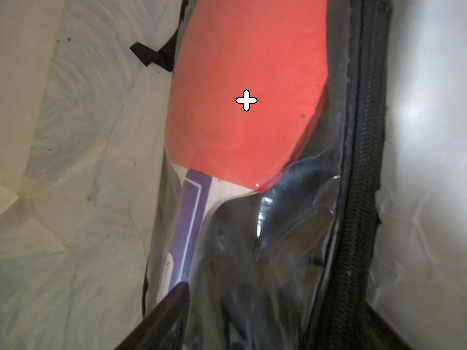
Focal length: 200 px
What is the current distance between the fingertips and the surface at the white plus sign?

About 8.5 centimeters.

